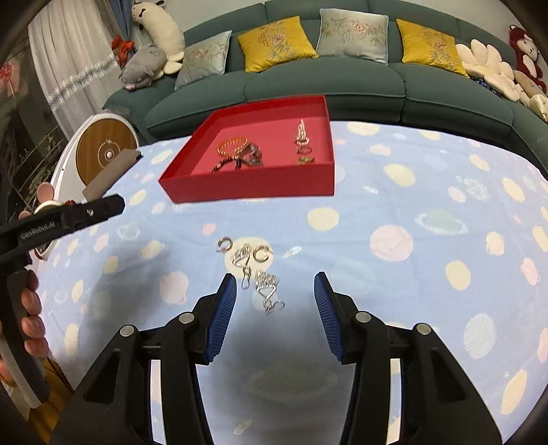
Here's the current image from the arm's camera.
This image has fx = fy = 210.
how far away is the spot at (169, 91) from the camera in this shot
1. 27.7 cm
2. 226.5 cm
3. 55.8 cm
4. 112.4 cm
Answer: 4. 112.4 cm
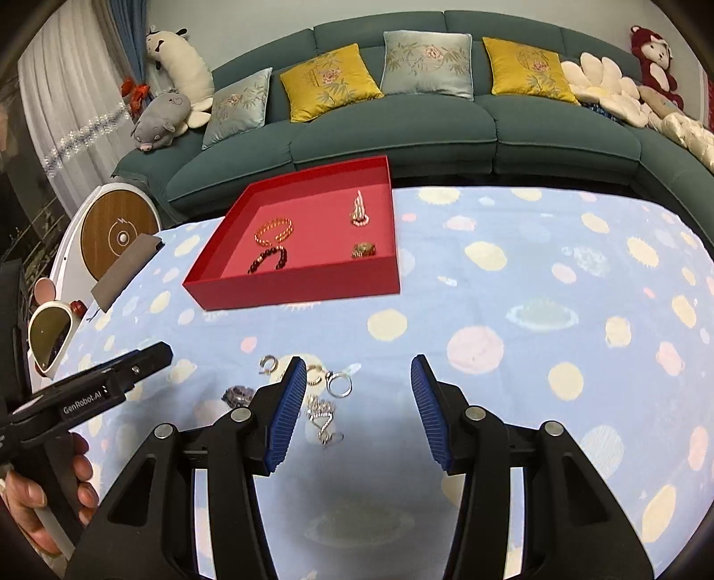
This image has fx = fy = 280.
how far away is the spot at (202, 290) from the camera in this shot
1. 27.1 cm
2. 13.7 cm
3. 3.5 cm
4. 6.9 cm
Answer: 1. 27.1 cm
